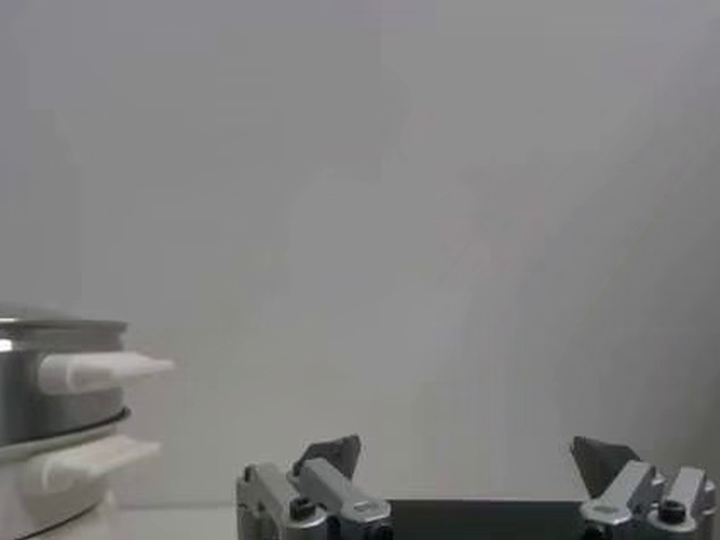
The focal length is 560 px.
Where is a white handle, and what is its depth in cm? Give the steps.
Position in the image: (74, 373)
Endpoints: (38, 373), (157, 373)
Apparent size = 157 - 38 = 119 px
True size ≈ 7.4 cm
Depth = focal length · true size / apparent size = 560 · 7.4 / 119 = 34.8 cm
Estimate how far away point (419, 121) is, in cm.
73.1
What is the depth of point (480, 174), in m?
0.742
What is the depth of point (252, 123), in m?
0.705
